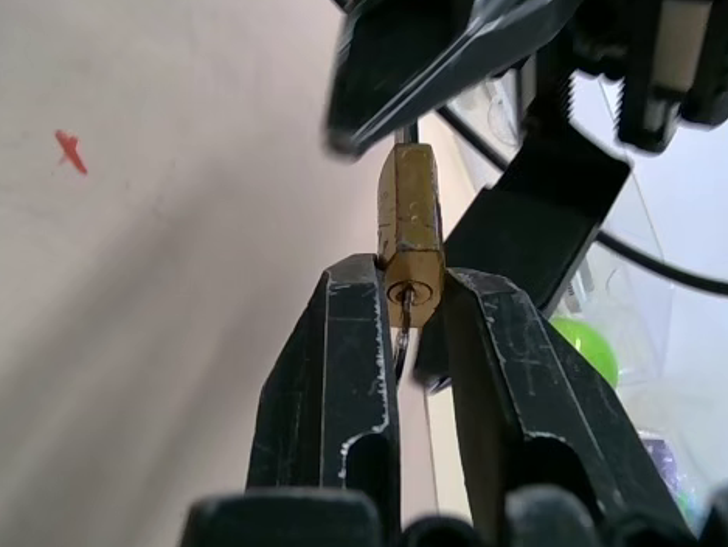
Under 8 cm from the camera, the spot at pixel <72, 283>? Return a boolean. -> false
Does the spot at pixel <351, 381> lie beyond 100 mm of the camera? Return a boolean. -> false
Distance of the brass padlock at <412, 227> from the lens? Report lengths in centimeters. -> 10.1 cm
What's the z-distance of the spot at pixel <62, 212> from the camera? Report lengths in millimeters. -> 188 mm
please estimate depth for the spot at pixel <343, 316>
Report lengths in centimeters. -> 7.6 cm
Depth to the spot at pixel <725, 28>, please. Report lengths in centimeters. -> 11.4 cm
